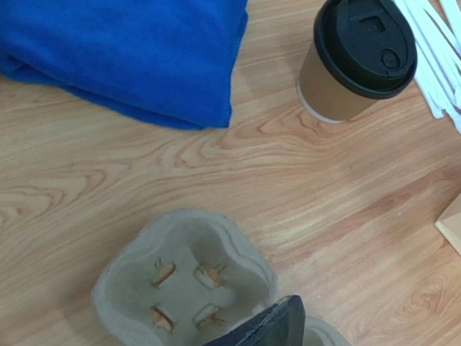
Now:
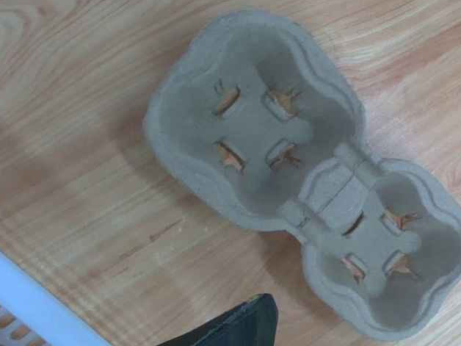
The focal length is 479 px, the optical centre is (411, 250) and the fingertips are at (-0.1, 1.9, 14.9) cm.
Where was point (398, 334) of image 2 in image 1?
out of view
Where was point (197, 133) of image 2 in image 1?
[135, 300]
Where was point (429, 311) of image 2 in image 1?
out of view
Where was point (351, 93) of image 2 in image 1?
[267, 265]
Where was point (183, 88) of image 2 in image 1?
[128, 264]
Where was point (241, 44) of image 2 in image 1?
[179, 231]
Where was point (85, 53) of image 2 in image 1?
[49, 240]
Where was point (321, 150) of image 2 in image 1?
[240, 311]
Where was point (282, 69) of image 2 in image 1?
[211, 249]
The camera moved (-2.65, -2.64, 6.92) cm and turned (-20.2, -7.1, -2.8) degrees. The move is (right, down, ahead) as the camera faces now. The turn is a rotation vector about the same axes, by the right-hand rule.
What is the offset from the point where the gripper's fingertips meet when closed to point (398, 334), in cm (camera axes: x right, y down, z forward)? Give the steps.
In image 1: out of view, so can't triangulate
Estimated depth: about 31.4 cm
Right of the camera = (x - centre x) * depth / focal length = (398 - 411) * 31.4 / 479 = -0.9 cm
Down from the camera = (y - centre y) * depth / focal length = (334 - 250) * 31.4 / 479 = 5.5 cm
From the fingertips = (right, down, depth) - fingertips = (-0.9, 5.5, 31.4) - (-0.1, 1.9, 14.9) = (-0.8, 3.6, 16.5) cm
Between the fingers? no
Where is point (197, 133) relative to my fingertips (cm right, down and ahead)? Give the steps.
In image 1: (135, 300)
Lens distortion: small, but the parallax is too slight for a reliable depth
Estimated depth: about 28.1 cm
Right of the camera: about -12.7 cm
Down from the camera: about -6.9 cm
From the fingertips = (right, down, depth) - fingertips = (-12.7, -6.9, 28.1) - (-0.1, 1.9, 14.9) = (-12.6, -8.8, 13.2) cm
Between the fingers? no
